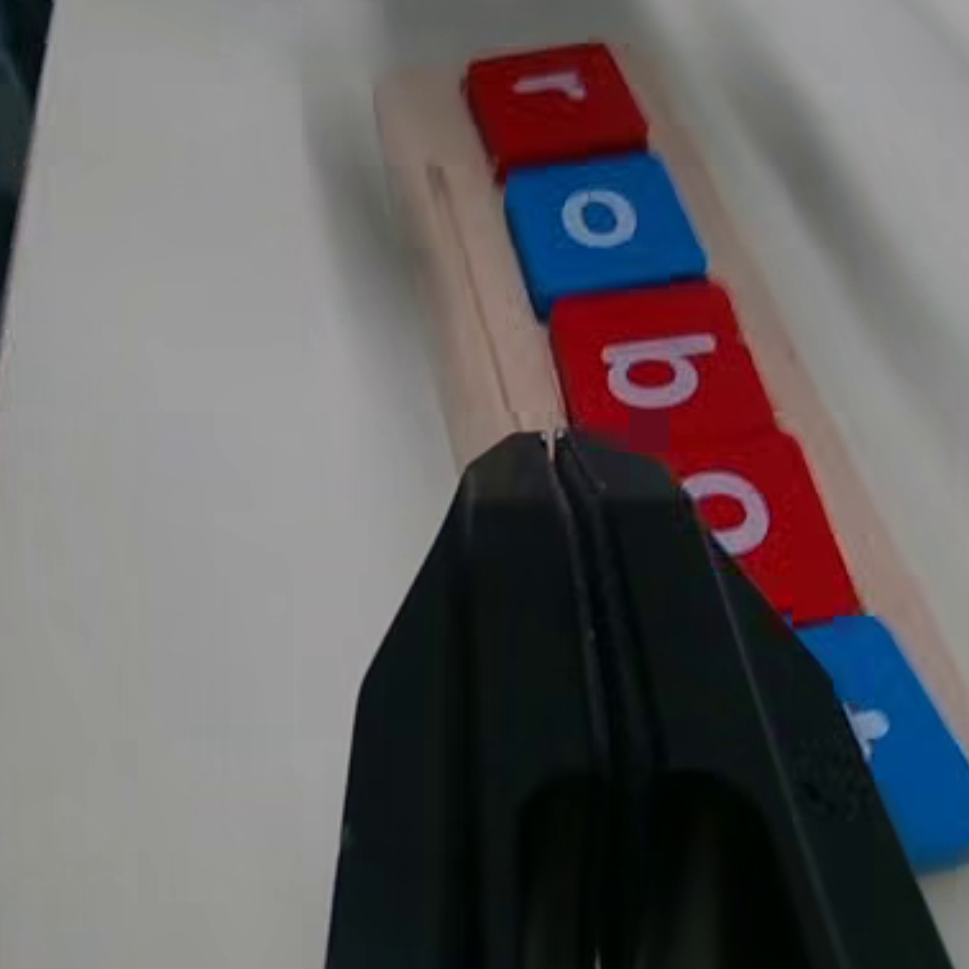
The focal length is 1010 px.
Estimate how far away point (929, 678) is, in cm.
14.4
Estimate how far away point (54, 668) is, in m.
0.15
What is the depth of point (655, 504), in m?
0.08
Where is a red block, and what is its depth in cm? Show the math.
Pixel: (558, 103)
Edge pixels: (477, 123), (627, 89)
Span in pixels = sqrt((627 - 477)^2 + (123 - 89)^2) = 154 px
Physical span: about 3.2 cm
Distance from the camera = focal length * physical span / span in pixels = 1010 * 3.2 / 154 = 21.0 cm
